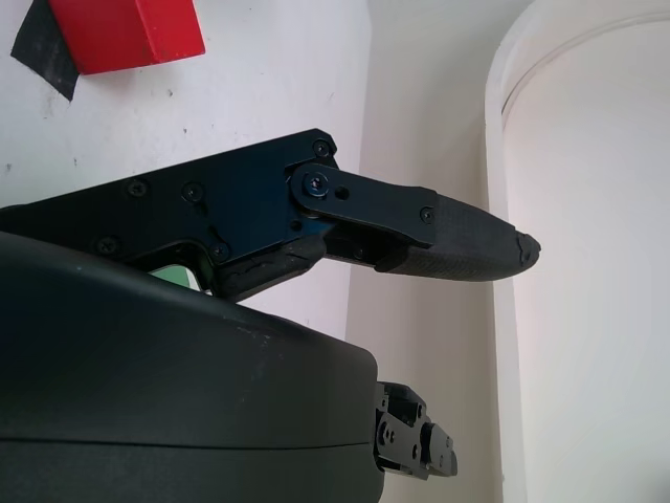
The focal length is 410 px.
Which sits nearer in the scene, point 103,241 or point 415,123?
point 103,241

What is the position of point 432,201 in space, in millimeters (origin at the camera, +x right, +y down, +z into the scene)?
(21, -12, 96)

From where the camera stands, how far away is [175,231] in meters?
0.075

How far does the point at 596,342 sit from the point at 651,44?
2.003 feet

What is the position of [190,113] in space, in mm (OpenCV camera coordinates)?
(-107, -96, 284)

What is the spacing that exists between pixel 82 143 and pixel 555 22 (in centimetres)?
90.9

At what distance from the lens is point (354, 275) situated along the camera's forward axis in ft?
2.282

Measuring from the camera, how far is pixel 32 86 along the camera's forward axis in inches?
6.93

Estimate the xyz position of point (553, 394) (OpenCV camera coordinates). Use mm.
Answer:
(325, 220, 634)

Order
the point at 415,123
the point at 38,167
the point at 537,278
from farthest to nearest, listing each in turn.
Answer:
the point at 415,123 → the point at 537,278 → the point at 38,167

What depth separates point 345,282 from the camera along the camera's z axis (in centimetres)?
67.3

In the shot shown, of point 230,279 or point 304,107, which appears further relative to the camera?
point 304,107

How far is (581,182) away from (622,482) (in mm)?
487

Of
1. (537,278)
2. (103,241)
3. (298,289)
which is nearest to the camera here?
(103,241)

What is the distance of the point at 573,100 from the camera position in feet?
2.653

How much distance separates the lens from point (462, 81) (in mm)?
861

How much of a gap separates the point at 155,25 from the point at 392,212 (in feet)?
0.527

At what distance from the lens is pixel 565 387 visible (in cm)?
63.3

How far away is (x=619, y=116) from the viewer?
0.775 meters

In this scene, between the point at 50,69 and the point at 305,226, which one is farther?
the point at 50,69

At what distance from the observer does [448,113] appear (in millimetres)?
845

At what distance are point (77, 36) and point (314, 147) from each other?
0.549 ft

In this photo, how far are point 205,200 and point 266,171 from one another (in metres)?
0.014
